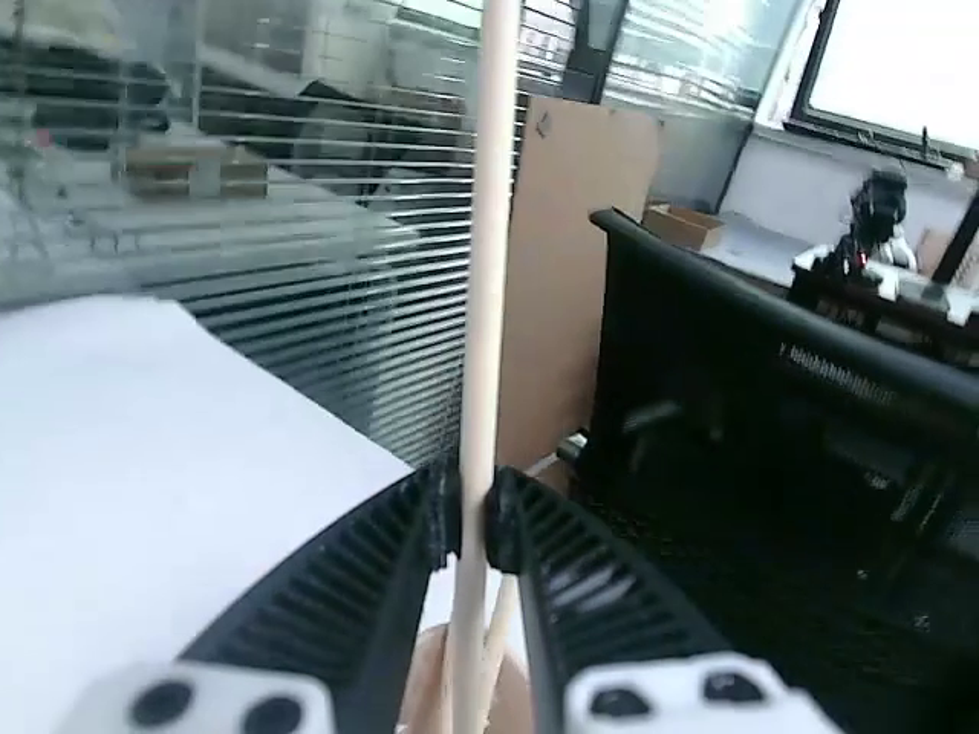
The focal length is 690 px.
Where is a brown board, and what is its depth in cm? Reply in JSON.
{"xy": [572, 260], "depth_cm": 123.6}
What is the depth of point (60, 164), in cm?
64.7
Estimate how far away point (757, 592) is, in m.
0.658
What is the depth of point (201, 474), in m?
0.466
